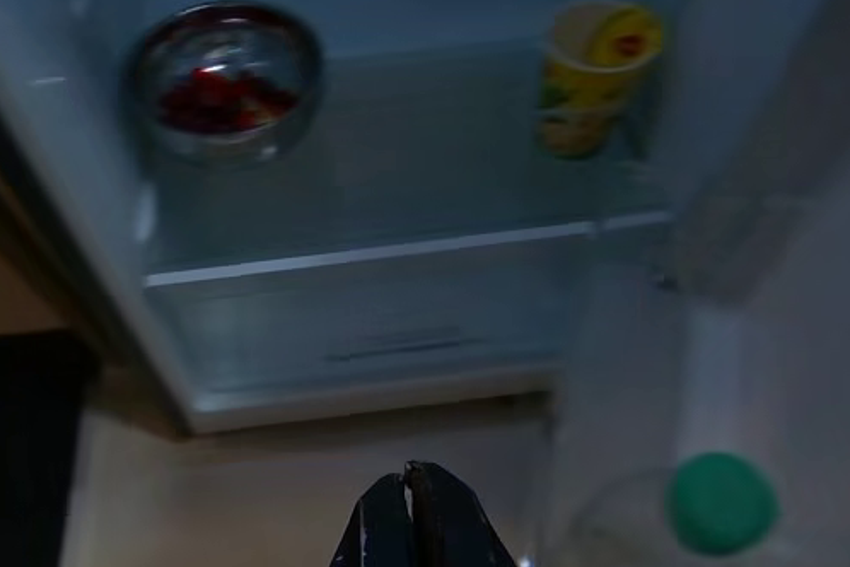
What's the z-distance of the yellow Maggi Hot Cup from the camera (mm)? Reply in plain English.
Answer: The camera is 524 millimeters from the yellow Maggi Hot Cup.
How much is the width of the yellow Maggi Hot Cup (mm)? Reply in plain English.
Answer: My estimate is 74 millimeters.
